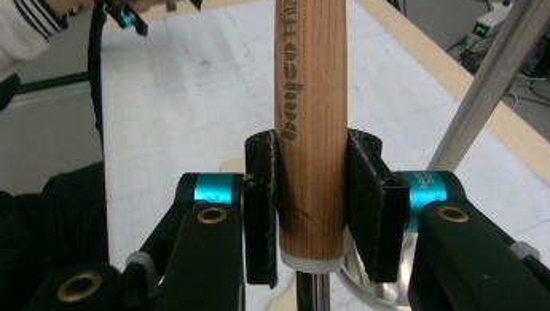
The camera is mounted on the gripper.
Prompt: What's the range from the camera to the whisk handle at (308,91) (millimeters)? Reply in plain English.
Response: The estimated depth of the whisk handle at (308,91) from the camera is 95 mm.

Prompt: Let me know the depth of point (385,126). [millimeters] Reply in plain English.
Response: In this image, the depth of point (385,126) is roughly 484 mm.

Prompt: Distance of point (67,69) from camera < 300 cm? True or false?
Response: true

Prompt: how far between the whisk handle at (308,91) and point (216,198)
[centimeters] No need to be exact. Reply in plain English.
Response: The straight-line distance between the whisk handle at (308,91) and point (216,198) is 4 cm.

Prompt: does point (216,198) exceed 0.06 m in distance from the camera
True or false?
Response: true

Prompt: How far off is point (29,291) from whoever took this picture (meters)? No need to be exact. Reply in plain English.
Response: The z-distance from the camera to point (29,291) is 0.46 m.

